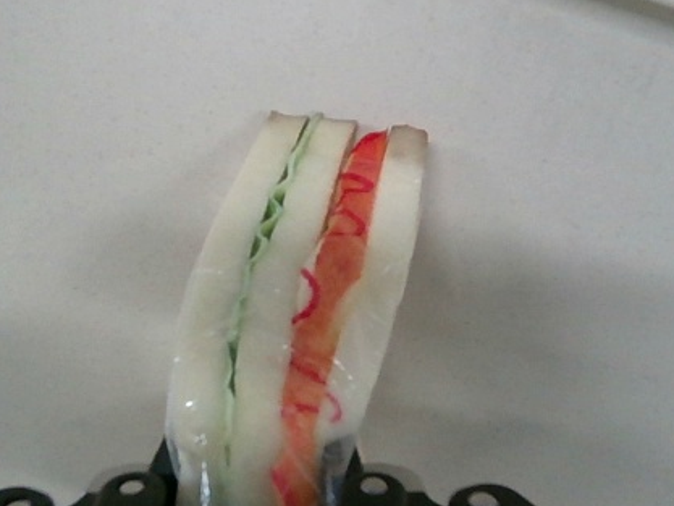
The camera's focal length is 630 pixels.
**Please tell me whether pixel 408,304 or pixel 307,374 is farther from the camera.**
Pixel 408,304, it's more distant.

**Please tell me whether pixel 640,450 or pixel 370,168 is farther from the camera.**
Pixel 640,450, it's more distant.

**distance camera pixel 446,125**
18.8 centimetres, roughly.

**For this image, determine the depth of pixel 164,154.**
Pixel 164,154 sits about 19.1 centimetres away.

**Estimate how far pixel 640,450 lies from pixel 164,154 in the physical scene.**
Roughly 17.9 centimetres.

**How far does pixel 469,409 lie from the point of view of this shot?**
Somewhere near 20.5 centimetres.

**Roughly how far is pixel 446,125 from pixel 469,409 in the actual scene?**
The distance is about 9.1 centimetres.

**Pixel 370,168 and pixel 408,304: distance?**
My estimate is 5.2 centimetres.

